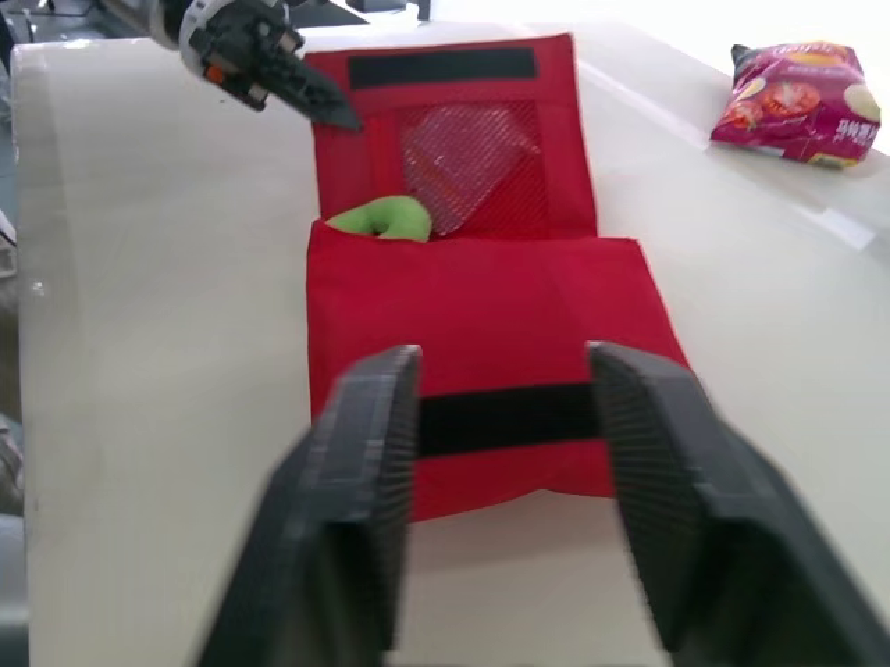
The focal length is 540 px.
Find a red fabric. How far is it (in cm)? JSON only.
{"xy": [487, 152], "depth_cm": 36.2}
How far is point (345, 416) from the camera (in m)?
0.069
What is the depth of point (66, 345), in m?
0.290
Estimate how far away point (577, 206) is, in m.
0.366
